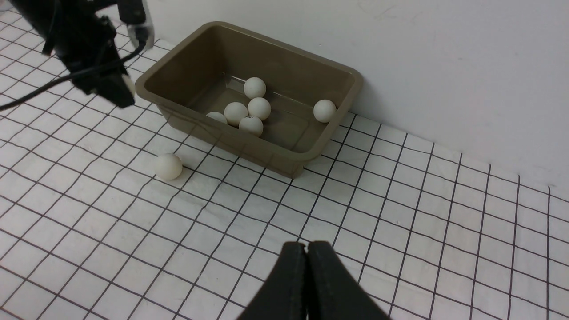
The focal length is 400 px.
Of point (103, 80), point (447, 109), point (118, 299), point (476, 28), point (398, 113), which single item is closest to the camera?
point (103, 80)

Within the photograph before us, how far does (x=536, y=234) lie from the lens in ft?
1.969

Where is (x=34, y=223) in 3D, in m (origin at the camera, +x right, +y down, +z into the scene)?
(-0.352, 0.077, 0.552)

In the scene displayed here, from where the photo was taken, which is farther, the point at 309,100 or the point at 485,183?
the point at 309,100

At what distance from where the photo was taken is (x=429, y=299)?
1.721 feet

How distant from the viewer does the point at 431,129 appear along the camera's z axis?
26.93 inches

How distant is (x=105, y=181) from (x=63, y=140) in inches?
4.53

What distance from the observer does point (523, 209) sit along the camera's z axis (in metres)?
0.626

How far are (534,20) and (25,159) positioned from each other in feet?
2.414

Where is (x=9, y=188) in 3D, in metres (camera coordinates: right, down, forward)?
(-0.409, 0.031, 0.583)

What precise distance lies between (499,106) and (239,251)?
0.433m

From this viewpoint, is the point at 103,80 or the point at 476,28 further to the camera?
the point at 476,28

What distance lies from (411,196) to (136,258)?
1.336 ft

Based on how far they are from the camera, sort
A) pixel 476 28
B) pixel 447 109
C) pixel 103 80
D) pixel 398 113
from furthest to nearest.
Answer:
pixel 398 113
pixel 447 109
pixel 476 28
pixel 103 80

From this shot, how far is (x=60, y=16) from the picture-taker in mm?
392

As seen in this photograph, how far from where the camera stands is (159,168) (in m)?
0.590

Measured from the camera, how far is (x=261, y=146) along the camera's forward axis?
55.8cm

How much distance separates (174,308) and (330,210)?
250mm

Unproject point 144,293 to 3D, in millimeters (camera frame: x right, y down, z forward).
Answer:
(-184, 157, 504)

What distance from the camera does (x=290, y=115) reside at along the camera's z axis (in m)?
0.718

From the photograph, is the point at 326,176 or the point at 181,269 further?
the point at 326,176

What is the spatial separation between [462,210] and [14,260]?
2.054 ft

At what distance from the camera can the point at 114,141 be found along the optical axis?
652 mm
